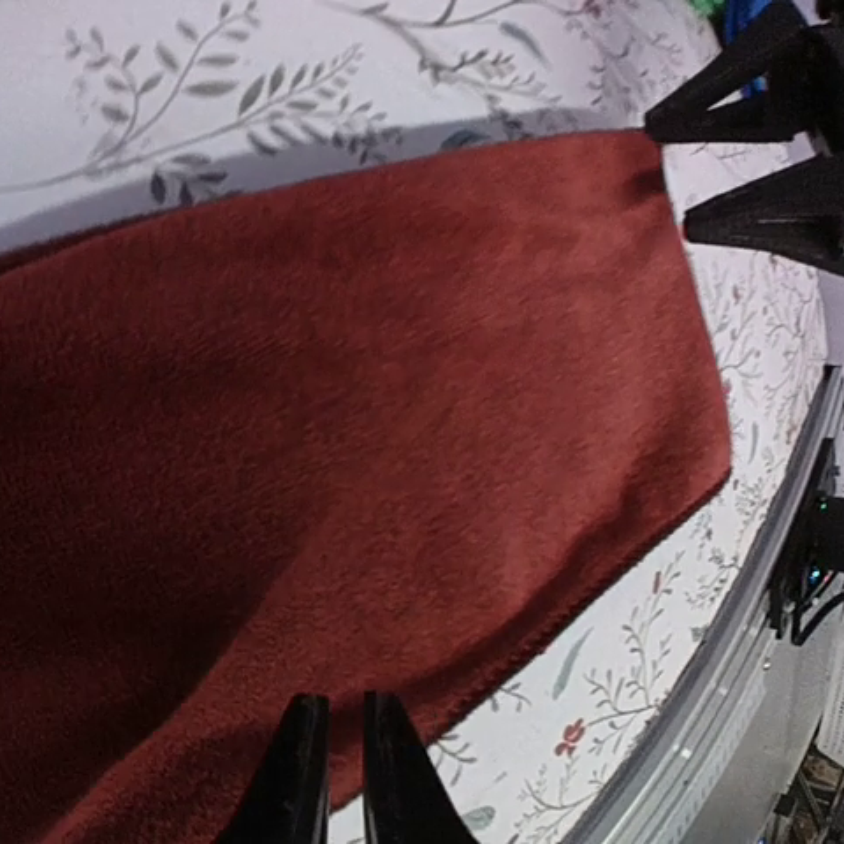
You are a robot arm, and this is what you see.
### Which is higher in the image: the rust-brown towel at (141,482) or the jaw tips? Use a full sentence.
The rust-brown towel at (141,482) is higher in the image.

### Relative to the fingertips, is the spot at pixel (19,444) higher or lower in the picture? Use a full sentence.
The spot at pixel (19,444) is higher in the picture.

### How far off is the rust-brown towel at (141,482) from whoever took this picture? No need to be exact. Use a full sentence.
From the lens, the rust-brown towel is about 4 in away.

